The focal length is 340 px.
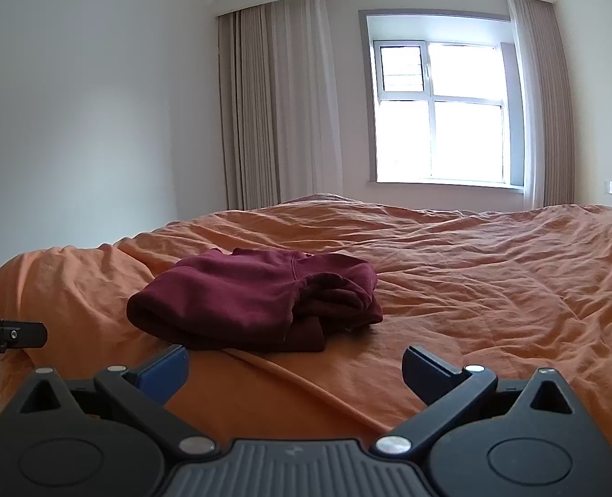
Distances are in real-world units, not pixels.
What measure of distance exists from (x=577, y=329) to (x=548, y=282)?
16.7cm

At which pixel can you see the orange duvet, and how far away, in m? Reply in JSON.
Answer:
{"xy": [494, 280], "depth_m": 0.494}

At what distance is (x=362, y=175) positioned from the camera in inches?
115.99

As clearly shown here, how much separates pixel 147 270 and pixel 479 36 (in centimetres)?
355.4

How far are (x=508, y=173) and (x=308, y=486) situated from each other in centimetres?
347.4

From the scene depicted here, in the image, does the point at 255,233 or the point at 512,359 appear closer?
the point at 512,359

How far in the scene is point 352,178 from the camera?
297.0cm

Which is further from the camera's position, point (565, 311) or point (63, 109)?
point (63, 109)

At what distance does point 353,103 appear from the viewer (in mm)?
2805

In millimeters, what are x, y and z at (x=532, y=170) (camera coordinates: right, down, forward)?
(1938, -696, 2351)

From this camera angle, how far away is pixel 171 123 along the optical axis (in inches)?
92.47

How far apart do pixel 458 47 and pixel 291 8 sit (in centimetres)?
169.7

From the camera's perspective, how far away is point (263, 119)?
2.96m

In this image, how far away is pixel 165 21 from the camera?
2059 millimetres

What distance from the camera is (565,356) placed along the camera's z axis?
0.27 metres

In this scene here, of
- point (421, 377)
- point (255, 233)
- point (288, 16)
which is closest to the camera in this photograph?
point (421, 377)

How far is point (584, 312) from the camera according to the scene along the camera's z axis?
1.137 ft

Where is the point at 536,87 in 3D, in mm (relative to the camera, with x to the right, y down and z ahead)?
(1960, -1404, 2117)
